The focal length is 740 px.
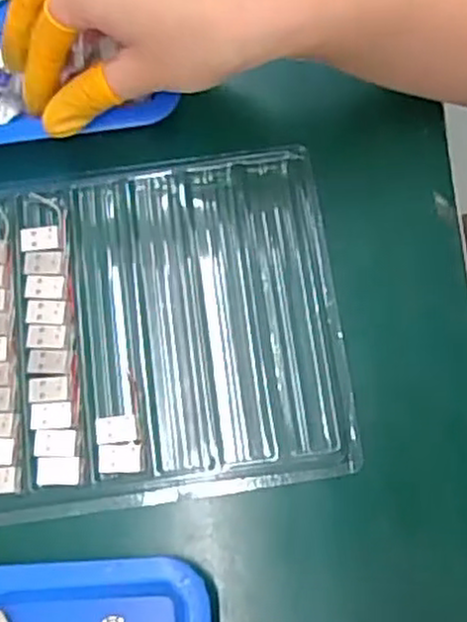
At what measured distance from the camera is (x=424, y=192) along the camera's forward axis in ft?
1.24

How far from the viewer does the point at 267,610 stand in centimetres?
31.4

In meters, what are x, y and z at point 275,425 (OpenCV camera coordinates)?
(0.020, 0.053, 0.337)

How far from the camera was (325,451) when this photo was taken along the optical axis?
12.99 inches

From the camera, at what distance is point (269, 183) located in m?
0.37

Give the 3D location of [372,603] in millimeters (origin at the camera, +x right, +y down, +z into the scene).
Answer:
(61, 129, 316)

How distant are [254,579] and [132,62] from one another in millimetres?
234

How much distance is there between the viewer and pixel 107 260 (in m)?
0.36

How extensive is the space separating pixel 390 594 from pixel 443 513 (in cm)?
4.3

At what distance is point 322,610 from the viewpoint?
0.32 meters

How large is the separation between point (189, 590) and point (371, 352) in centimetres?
13.6

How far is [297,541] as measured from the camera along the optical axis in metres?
0.32

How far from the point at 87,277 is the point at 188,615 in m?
0.16

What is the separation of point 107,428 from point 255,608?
0.10 m

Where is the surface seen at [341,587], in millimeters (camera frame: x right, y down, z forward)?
(48, 122, 318)

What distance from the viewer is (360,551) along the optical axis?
1.057 feet

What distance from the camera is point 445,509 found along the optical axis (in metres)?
0.33

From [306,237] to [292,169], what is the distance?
0.123 ft
